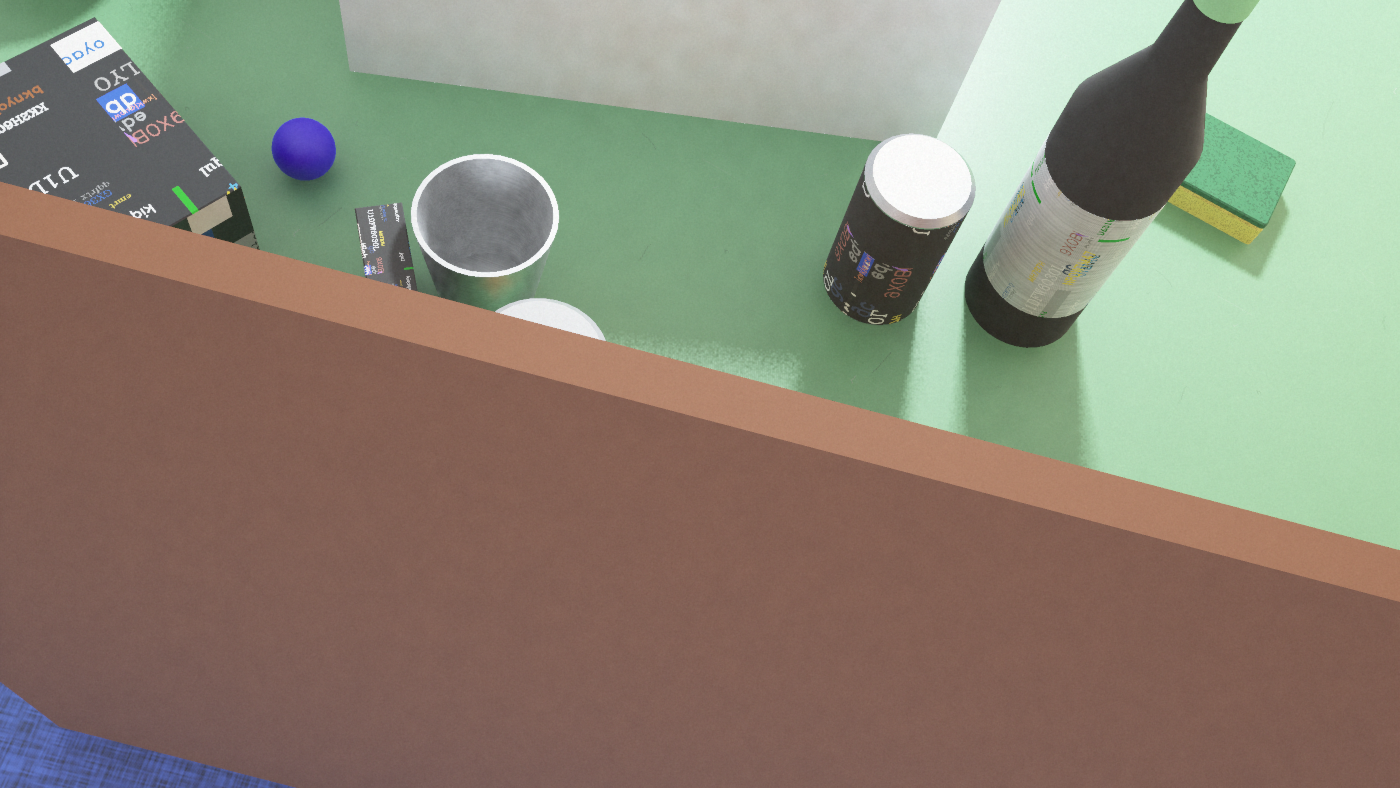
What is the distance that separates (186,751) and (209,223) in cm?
84.3

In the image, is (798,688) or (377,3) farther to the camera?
(377,3)

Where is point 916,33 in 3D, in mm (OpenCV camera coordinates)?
(134, -224, 846)

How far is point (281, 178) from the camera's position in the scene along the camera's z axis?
869 millimetres

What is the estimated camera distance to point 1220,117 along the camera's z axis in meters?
0.995

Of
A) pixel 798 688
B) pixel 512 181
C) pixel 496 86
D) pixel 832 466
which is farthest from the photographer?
pixel 496 86

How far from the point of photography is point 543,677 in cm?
83.3

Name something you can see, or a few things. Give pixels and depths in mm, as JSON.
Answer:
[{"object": "cup", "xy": [485, 229], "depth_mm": 841}, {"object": "ball", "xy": [303, 149], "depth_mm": 839}]

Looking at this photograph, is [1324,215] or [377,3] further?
[1324,215]

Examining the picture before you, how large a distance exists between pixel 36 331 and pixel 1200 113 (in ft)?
1.835

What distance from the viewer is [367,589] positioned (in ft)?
2.464

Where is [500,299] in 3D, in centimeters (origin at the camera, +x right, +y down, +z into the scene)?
(-11.6, -5.5, 79.1)

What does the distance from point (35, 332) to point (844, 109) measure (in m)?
0.548

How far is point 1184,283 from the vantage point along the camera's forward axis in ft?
3.036

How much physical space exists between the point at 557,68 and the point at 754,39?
13.4 centimetres

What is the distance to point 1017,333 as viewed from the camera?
872 mm

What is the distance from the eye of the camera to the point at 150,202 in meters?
0.754

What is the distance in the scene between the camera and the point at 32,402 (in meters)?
0.610
